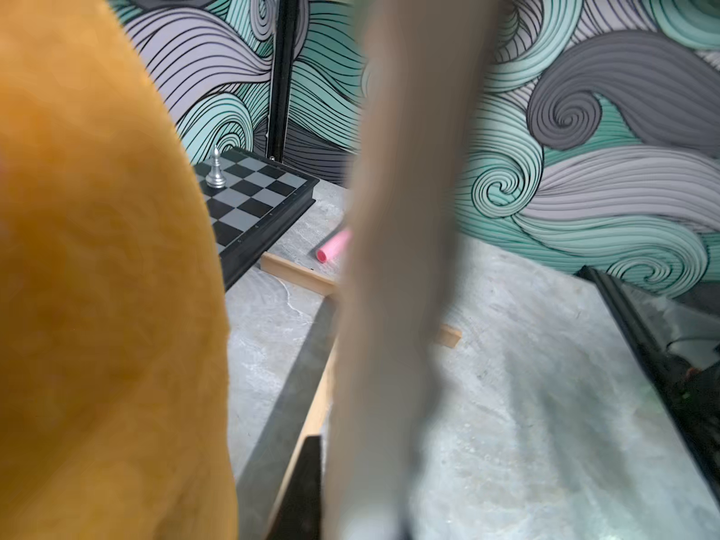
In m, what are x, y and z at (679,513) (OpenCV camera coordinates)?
(0.309, 0.221, 0.319)

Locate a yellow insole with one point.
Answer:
[48,280]

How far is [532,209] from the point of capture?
2.181 feet

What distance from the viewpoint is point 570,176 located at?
0.620 meters

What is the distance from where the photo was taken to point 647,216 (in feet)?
2.051

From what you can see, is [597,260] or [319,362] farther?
[597,260]

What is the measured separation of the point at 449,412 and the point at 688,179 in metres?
0.613

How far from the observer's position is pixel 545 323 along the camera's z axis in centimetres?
49.3

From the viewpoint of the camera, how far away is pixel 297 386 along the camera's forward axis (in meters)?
0.295

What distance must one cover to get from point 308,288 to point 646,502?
40.3cm

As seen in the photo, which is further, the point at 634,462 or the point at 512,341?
the point at 512,341

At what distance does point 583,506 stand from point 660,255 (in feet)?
1.885

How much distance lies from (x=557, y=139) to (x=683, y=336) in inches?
15.05

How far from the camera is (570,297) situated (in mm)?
573

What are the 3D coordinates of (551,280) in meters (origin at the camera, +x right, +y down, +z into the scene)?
(0.357, 0.019, 0.604)

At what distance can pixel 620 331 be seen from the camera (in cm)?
53.5

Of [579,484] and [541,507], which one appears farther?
[579,484]

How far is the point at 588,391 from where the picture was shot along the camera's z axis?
1.342 ft
